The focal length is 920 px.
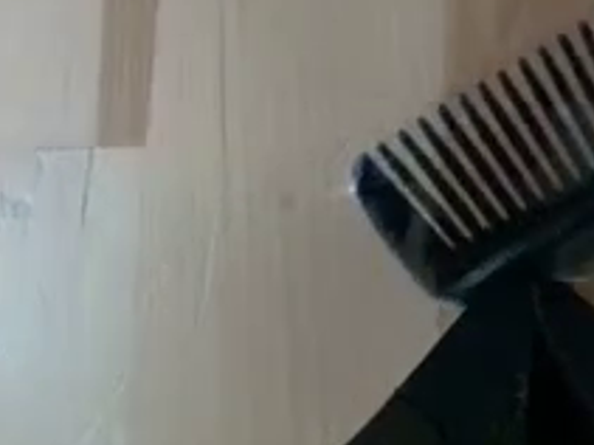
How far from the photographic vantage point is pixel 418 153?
11.3 cm

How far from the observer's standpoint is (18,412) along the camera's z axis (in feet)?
0.443

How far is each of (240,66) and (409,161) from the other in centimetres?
2.8

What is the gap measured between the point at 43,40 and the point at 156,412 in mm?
58

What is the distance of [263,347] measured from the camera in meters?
0.121

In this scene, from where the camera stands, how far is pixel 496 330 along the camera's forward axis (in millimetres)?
88

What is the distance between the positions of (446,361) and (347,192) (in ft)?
0.136

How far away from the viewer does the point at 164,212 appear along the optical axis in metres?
0.130

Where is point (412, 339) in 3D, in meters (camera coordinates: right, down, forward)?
(0.015, 0.014, 0.113)

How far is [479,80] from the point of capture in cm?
11.3

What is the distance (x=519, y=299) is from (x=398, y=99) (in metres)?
0.033

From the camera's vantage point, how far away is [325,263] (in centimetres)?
11.9

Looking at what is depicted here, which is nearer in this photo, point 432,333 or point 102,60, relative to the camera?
point 432,333

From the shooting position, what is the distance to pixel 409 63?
117 mm

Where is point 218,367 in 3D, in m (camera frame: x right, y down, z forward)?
(-0.010, 0.019, 0.123)

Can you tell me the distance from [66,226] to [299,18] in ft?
0.146

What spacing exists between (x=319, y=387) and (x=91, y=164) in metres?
0.047

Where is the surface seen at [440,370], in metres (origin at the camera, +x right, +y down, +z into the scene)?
(0.013, 0.013, 0.079)

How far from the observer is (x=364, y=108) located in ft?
0.391
